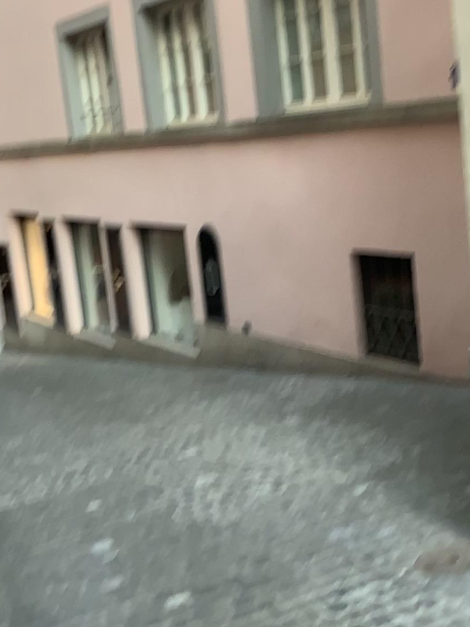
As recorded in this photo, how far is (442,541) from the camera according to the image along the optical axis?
3.81 meters

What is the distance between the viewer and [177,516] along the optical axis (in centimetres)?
475

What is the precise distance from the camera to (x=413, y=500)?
4.36 m

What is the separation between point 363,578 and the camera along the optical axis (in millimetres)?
3624

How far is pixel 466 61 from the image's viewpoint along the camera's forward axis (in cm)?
321

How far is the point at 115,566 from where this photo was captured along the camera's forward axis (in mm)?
4261

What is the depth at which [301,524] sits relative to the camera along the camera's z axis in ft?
14.2
